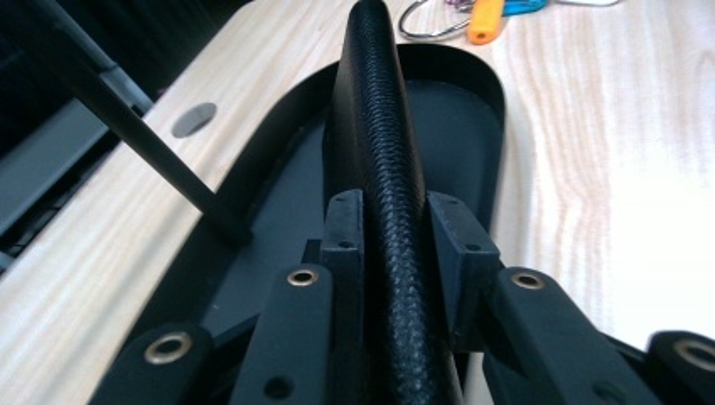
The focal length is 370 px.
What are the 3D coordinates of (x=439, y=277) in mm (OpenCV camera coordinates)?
(19, 18, 87)

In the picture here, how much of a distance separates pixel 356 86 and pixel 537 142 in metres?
0.114

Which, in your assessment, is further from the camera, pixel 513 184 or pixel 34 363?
pixel 34 363

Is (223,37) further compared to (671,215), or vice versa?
(223,37)

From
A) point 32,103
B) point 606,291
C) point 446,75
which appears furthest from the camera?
point 32,103

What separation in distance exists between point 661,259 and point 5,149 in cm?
175.6

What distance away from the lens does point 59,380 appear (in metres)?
0.209

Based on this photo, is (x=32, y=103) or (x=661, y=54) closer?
(x=661, y=54)

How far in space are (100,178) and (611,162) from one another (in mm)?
403

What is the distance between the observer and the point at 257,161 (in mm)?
241

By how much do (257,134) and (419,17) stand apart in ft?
0.632

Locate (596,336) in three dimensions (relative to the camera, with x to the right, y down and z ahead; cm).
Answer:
(3.6, 2.0, 5.5)

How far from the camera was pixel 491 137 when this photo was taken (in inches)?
8.42

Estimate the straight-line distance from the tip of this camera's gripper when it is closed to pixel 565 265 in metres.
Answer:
0.092

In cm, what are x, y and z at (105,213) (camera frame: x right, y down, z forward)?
(-21.1, 0.9, 30.4)

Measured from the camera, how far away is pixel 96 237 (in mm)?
288

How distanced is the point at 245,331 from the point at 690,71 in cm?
25.5

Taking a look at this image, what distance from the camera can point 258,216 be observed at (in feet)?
0.767

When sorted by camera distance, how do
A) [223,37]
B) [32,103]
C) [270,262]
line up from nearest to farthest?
[270,262]
[223,37]
[32,103]

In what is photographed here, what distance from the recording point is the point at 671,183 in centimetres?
16.3

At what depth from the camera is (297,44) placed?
1.240 feet

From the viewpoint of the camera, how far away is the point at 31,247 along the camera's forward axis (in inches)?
12.08

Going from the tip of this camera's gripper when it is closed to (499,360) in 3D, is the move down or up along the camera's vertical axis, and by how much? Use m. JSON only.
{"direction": "down", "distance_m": 0.021}

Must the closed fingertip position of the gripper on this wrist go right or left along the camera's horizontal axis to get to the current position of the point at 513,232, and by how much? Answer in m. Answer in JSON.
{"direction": "right", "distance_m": 0.064}

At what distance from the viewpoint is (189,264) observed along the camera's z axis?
7.74 inches

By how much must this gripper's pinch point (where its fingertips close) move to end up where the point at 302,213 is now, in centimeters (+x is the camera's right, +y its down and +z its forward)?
(-4.3, -0.1, 11.0)

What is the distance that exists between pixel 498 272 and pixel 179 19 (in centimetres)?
185.1
